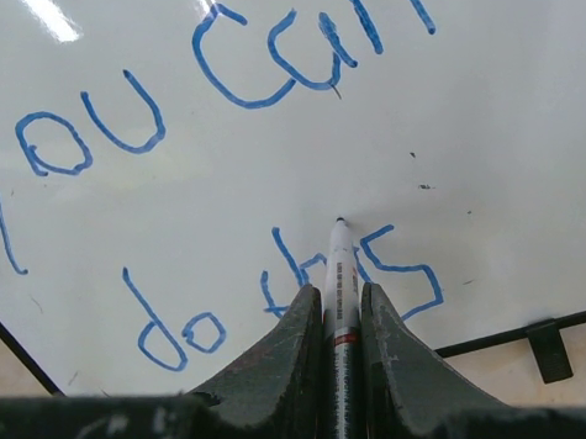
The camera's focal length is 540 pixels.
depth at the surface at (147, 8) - 0.177 m
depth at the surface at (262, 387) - 0.079 m
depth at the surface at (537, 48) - 0.164 m
